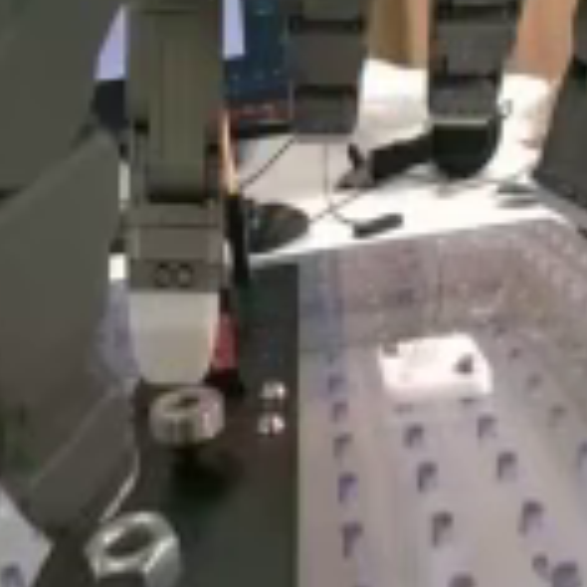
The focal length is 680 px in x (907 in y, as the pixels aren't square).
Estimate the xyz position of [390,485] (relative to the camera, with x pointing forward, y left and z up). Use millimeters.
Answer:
(206, -29, -44)

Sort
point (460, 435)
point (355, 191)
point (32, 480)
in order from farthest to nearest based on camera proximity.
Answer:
point (355, 191) → point (460, 435) → point (32, 480)

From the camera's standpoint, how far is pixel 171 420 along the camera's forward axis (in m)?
0.208

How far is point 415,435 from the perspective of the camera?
23.1 cm

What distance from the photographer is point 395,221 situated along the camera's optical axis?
84.3 centimetres

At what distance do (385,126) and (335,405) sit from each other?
935 millimetres

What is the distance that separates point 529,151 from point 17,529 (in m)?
1.105

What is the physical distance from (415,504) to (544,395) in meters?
0.076

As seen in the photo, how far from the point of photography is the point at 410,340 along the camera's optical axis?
305 mm

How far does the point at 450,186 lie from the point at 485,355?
763 mm

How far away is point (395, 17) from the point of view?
8.836 ft

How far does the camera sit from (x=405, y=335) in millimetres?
312

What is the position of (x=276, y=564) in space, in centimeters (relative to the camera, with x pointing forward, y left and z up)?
(17.0, 0.4, -5.2)

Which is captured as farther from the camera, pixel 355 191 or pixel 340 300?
pixel 355 191

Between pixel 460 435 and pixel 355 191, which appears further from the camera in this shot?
pixel 355 191

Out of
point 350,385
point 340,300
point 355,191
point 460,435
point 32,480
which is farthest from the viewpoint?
point 355,191

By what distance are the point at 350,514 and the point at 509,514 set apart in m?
0.044

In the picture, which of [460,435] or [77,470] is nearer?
[77,470]

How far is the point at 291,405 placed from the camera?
0.247 m

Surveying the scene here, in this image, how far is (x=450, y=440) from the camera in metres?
0.225

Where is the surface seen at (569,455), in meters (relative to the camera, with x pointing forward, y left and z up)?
(0.207, -0.085, -0.037)

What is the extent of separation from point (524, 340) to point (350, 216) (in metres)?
0.635

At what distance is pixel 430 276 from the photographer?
389 millimetres
